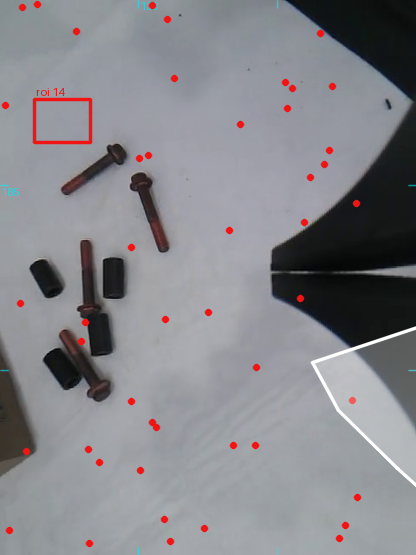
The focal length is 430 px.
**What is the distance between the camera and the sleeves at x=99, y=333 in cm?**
36.2

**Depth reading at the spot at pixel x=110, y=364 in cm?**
36.7

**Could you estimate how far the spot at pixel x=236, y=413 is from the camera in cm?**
31.7

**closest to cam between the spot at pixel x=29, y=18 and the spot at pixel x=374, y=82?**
spot at pixel x=374, y=82

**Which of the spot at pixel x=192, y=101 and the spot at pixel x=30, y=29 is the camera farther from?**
spot at pixel x=30, y=29

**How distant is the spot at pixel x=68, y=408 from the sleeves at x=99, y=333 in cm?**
7.3

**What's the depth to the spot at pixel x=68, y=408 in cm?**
37.5

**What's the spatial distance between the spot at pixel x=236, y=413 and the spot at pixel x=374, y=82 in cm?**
26.2

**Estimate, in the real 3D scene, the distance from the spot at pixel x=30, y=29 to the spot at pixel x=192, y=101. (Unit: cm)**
23.7

